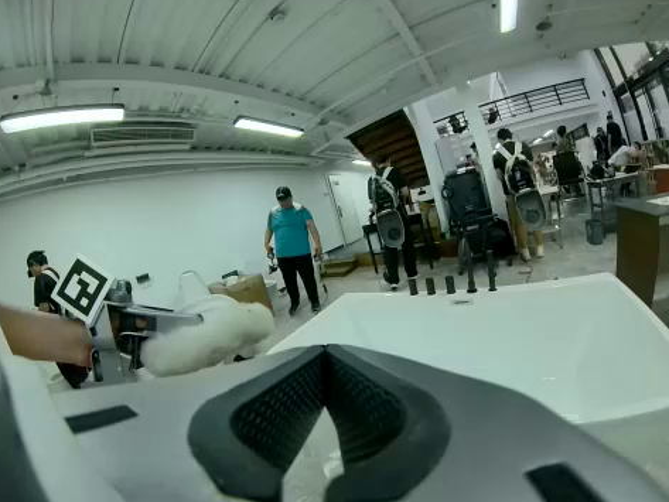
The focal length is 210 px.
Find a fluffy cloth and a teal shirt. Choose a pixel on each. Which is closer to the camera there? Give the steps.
Fluffy cloth: pixel (234, 327), depth ≈ 25.8 cm
Teal shirt: pixel (287, 224), depth ≈ 243.7 cm
Depths: 25.8 < 243.7
Answer: fluffy cloth
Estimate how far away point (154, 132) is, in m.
1.86
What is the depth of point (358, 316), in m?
1.24
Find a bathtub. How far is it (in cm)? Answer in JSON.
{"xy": [475, 337], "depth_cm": 83.1}
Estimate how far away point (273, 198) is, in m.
3.91
